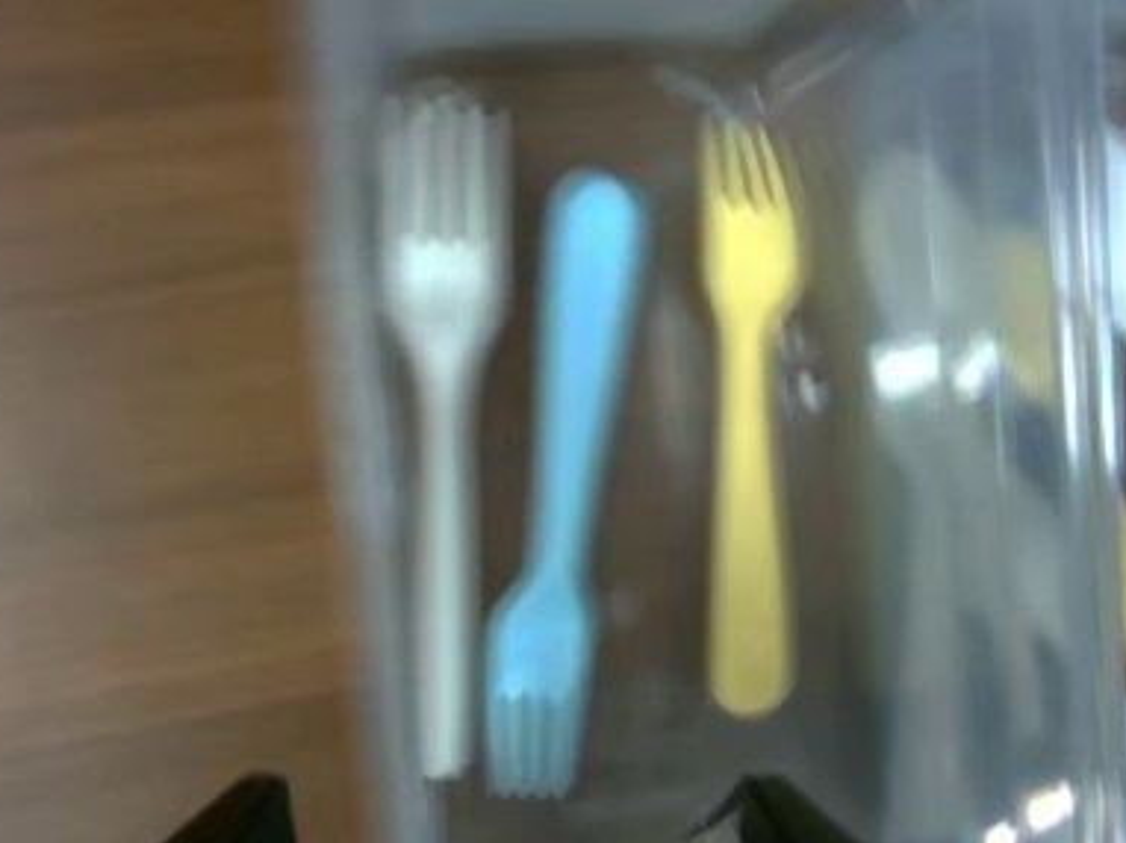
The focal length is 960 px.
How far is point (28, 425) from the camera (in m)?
0.234
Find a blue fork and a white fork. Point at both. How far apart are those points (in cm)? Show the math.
Blue fork: at (596, 213), depth ≈ 25.5 cm
White fork: at (446, 140), depth ≈ 24.8 cm
Gap in the image plane ≈ 4.3 cm
Depth gap = 25.5 - 24.8 = 0.7 cm
Total distance = √(gap in the image plane² + depth gap²) = √(4.3² + 0.7²) = 4.4 cm
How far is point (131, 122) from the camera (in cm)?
23.5
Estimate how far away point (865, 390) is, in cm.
27.2
